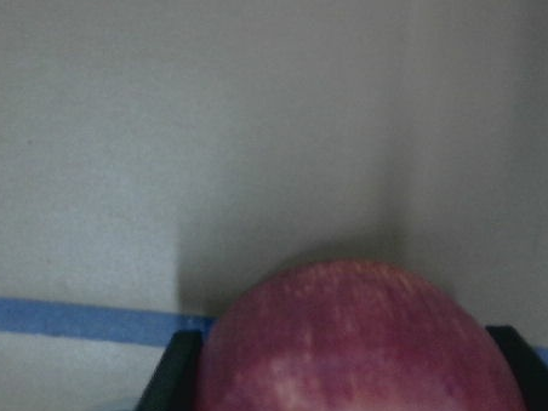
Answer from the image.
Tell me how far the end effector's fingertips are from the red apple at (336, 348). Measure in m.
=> 0.047 m
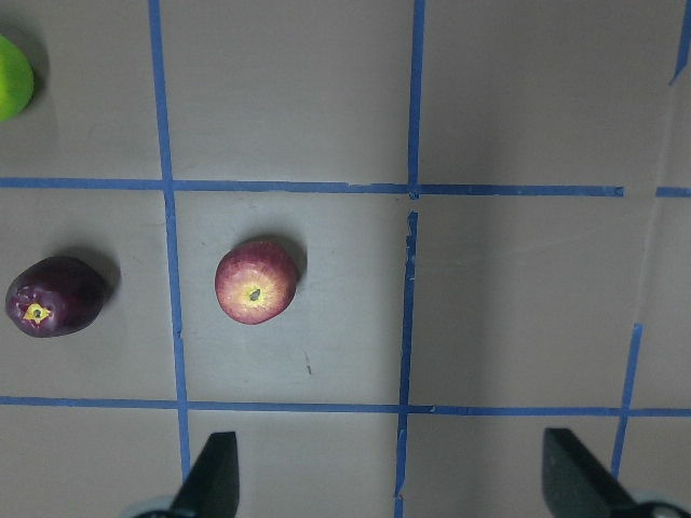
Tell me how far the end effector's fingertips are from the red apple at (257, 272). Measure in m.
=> 0.303 m
